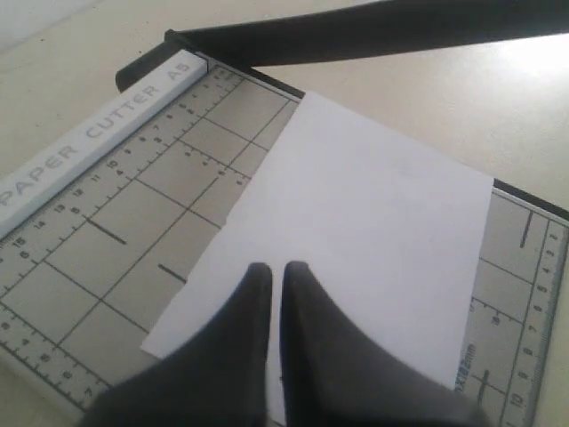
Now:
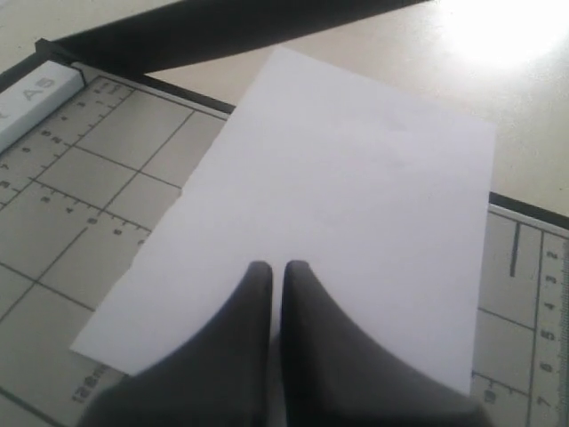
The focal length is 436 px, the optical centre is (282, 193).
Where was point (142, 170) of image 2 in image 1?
[253, 141]
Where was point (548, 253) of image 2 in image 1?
[550, 236]
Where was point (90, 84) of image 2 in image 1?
[211, 70]
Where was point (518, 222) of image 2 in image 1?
[531, 211]
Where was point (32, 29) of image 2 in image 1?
[144, 15]
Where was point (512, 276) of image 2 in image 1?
[521, 247]
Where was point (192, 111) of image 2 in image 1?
[287, 101]
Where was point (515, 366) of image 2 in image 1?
[514, 304]
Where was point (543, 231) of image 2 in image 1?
[549, 219]
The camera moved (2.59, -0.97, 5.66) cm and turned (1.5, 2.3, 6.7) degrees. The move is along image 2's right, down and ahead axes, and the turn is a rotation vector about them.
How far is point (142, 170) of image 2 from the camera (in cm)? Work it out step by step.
Same point in image 1: (253, 141)
Lens distortion: small
With the camera's turn undone = (253, 141) rotated by (-1.5, -2.3, -6.7) degrees = (230, 157)
Parallax in x = 230 − 142 = 88 px
Pixels from centre = 230 − 282 = -52 px
Depth = (focal length × move right − pixels from centre × move ahead) / parallax = (436 × 2.59 − (-52) × 5.66) / 88 = (1129.24 − (-294.32)) / 88 = 1423.56 / 88 = 16.2 cm
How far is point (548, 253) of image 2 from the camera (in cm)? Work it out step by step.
Same point in image 1: (550, 236)
Lens distortion: small
With the camera's turn undone = (550, 236) rotated by (-1.5, -2.3, -6.7) degrees = (531, 216)
Parallax in y = 216 − 253 = -37 px
Pixels from centre = 216 − 193 = 23 px
Depth = (focal length × move down − pixels from centre × move ahead) / parallax = (436 × (-0.97) − 23 × 5.66) / (-37) = (-422.92 − 130.18) / (-37) = -553.1 / (-37) = 14.9 cm
